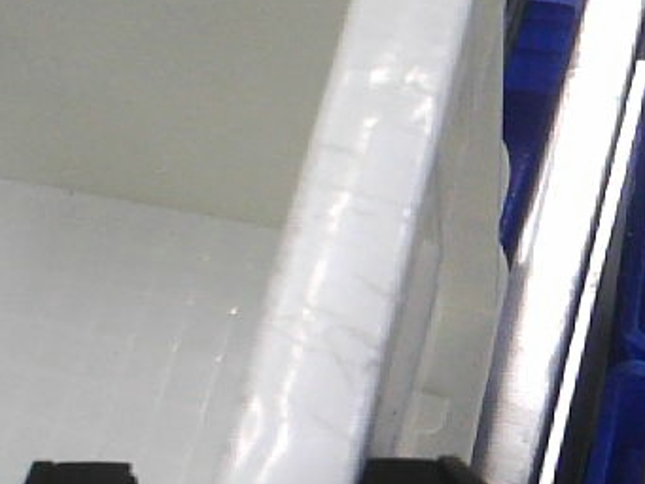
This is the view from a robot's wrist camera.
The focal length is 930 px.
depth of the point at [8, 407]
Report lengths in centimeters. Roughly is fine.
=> 34
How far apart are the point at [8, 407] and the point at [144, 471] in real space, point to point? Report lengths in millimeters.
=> 56
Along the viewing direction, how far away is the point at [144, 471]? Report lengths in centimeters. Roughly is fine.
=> 34
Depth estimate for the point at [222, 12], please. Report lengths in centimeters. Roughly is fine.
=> 25
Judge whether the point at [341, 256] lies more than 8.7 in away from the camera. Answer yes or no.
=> No.
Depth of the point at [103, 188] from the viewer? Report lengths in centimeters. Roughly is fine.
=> 36
